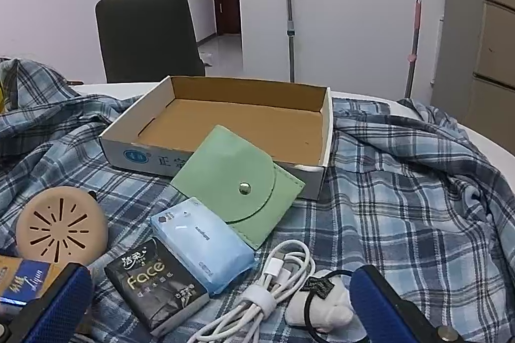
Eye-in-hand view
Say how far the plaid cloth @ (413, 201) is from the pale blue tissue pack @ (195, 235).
Approx. 21.4cm
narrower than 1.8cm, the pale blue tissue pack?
No
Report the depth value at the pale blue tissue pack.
Approx. 22.1cm
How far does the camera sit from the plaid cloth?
Approx. 26.0cm
